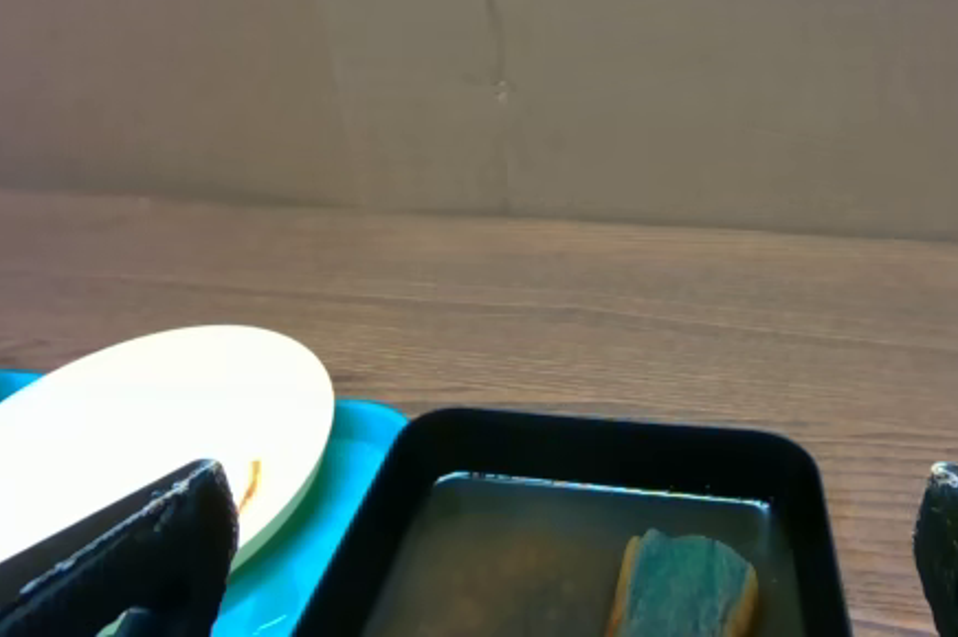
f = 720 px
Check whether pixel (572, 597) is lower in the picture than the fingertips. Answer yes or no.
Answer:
Yes
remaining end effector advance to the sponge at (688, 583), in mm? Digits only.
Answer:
112
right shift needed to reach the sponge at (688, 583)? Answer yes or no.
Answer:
Yes
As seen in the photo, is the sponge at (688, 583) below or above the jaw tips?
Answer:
Below
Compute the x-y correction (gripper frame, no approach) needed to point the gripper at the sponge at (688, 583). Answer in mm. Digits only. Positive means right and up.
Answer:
42, -150
